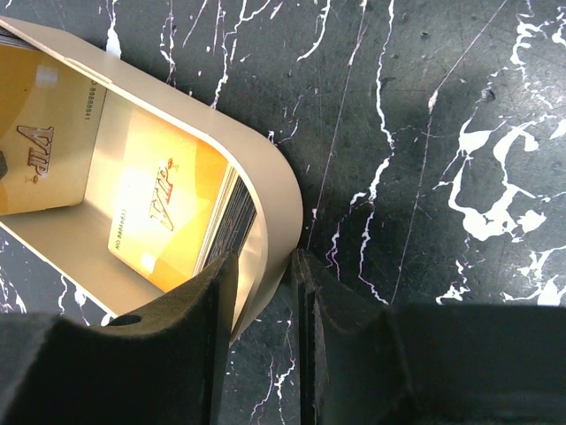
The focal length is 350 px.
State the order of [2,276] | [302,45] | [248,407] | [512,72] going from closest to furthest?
[512,72]
[302,45]
[248,407]
[2,276]

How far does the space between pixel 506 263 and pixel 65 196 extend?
0.215m

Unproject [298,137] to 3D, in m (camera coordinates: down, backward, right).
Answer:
(-0.033, -0.147, 0.006)

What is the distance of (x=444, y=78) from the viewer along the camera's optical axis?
0.390ft

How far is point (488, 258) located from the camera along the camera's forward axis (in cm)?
12.7

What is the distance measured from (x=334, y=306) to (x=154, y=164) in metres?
0.110

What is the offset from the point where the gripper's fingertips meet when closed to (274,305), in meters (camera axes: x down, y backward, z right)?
(0.028, -0.025, 0.004)

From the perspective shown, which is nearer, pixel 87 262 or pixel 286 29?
pixel 286 29

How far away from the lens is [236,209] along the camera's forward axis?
0.145 metres

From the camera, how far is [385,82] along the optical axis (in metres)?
0.127

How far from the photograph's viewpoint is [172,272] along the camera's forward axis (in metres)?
0.167

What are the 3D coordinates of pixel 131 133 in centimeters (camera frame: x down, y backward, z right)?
(-3.7, -15.7, -6.9)

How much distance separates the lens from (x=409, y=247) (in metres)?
0.139

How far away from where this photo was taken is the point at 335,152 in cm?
14.2

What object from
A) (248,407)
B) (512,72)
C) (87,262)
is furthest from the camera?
(248,407)

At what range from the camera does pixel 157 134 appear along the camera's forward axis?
0.151m

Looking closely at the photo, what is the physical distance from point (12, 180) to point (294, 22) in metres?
0.149

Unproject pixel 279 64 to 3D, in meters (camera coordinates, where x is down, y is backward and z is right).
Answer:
(-0.062, -0.142, -0.002)

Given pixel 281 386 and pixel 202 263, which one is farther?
pixel 281 386

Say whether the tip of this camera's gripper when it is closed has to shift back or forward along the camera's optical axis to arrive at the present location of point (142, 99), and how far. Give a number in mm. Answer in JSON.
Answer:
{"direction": "back", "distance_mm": 21}

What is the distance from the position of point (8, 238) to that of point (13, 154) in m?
0.150

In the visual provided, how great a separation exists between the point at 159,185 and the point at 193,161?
23 mm

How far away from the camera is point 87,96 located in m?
0.174

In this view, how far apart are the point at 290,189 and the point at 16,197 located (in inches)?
5.44

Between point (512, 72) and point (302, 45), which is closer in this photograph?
point (512, 72)

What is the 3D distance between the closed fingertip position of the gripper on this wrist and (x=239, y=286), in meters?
0.022

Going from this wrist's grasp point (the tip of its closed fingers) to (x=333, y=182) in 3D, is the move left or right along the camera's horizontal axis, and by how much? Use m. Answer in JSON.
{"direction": "right", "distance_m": 0.029}
